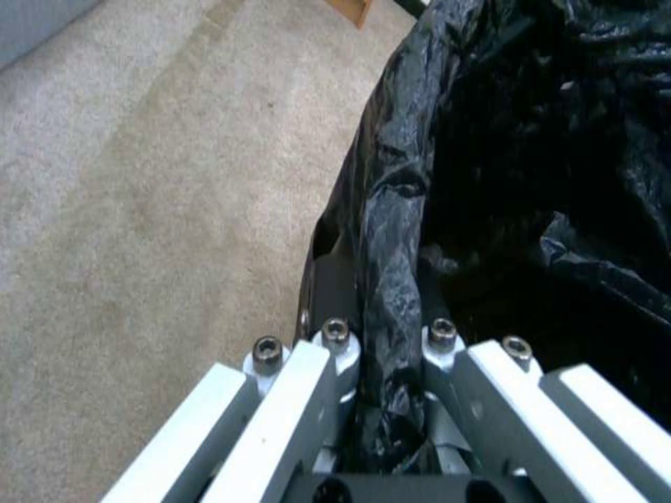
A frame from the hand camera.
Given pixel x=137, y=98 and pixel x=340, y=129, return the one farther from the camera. Pixel x=340, y=129 lies farther out.
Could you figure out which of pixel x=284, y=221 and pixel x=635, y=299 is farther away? Pixel x=284, y=221, I'd say.
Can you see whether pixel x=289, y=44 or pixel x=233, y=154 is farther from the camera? That's pixel x=289, y=44.
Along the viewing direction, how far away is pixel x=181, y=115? 52.1 centimeters or so.
